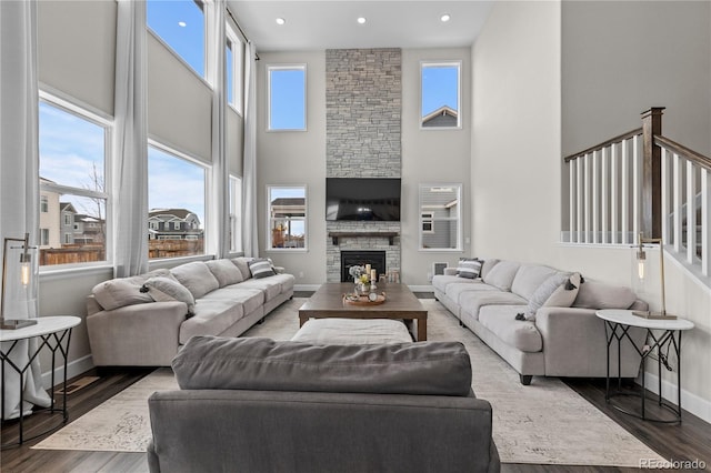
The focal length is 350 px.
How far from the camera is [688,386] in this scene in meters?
2.41

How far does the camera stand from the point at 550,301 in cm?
292

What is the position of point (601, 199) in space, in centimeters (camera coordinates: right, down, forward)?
(253, -38, 363)

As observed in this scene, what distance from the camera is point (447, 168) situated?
299 inches

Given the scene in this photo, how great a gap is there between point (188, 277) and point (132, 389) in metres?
1.60

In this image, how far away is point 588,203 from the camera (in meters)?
3.67

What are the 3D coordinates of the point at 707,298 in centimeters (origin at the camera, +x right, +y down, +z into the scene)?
(229, 40, 230)

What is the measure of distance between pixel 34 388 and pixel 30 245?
0.96m

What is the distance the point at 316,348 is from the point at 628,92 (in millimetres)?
4813

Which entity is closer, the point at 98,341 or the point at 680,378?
the point at 680,378

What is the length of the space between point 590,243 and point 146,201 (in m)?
4.63

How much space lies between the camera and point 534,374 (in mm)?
2809

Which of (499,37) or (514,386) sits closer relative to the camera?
(514,386)

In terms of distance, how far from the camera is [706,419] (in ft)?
7.41

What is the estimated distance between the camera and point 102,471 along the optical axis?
5.88 ft

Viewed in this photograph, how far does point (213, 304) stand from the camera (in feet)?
11.8

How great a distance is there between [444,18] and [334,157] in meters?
3.30

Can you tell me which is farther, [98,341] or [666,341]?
[98,341]

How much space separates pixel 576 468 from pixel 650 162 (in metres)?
2.44

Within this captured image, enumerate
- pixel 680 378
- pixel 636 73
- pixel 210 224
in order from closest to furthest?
pixel 680 378
pixel 636 73
pixel 210 224

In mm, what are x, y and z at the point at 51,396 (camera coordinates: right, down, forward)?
(-2067, 1092, 2402)

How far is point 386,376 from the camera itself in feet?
3.38

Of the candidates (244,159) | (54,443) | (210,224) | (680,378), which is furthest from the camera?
(244,159)
